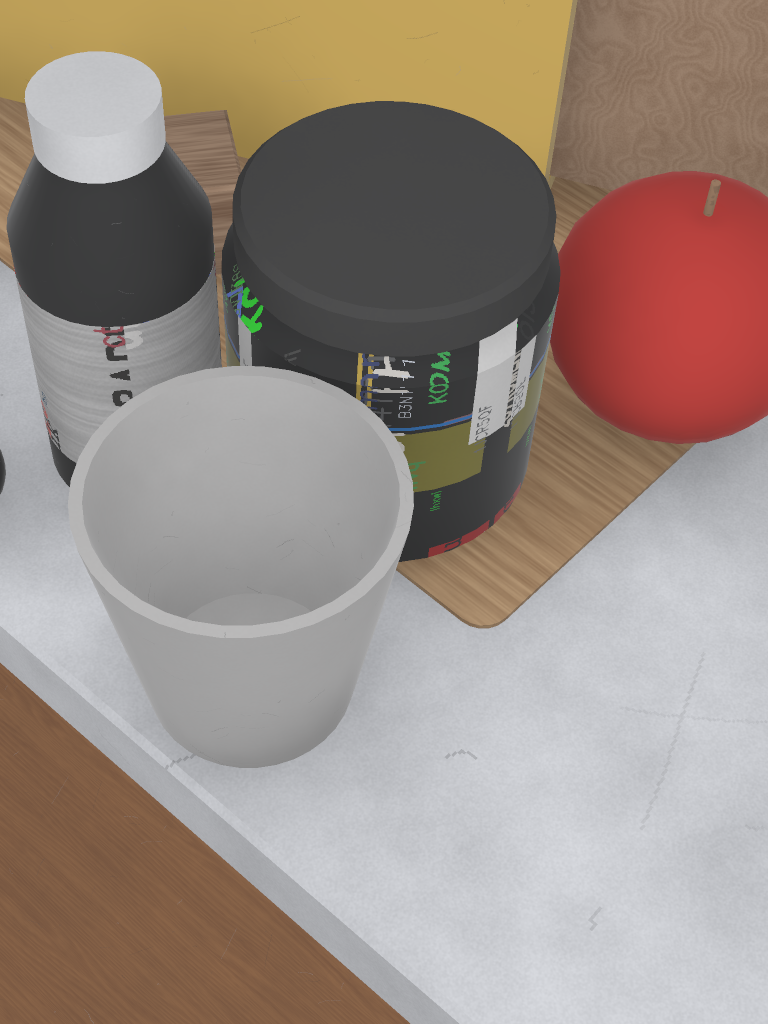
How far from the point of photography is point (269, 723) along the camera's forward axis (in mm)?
358

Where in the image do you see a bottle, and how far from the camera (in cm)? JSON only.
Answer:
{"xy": [108, 247], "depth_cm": 35.6}

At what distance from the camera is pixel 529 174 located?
374 mm

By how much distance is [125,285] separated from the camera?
0.361 m

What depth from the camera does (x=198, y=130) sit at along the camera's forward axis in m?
0.470

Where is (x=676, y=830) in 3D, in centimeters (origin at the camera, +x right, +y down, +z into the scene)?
(7.1, 7.7, 37.7)

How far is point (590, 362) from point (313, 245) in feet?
0.309

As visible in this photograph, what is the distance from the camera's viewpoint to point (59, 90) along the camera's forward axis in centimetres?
34.6

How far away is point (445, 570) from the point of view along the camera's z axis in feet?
1.374

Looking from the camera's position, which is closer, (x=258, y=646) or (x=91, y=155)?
(x=258, y=646)

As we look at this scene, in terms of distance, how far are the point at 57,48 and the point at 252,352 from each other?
0.625 feet

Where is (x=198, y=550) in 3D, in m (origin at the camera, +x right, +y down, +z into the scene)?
(-0.047, 0.010, 0.392)

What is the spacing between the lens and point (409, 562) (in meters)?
0.420

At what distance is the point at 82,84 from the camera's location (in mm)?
347

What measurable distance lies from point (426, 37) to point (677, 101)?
0.078 metres

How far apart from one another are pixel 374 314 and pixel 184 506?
0.072 metres

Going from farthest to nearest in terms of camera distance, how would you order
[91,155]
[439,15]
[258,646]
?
[439,15]
[91,155]
[258,646]

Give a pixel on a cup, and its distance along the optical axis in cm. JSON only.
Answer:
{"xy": [243, 546], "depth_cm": 39.7}

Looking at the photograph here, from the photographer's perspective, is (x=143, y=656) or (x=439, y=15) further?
(x=439, y=15)
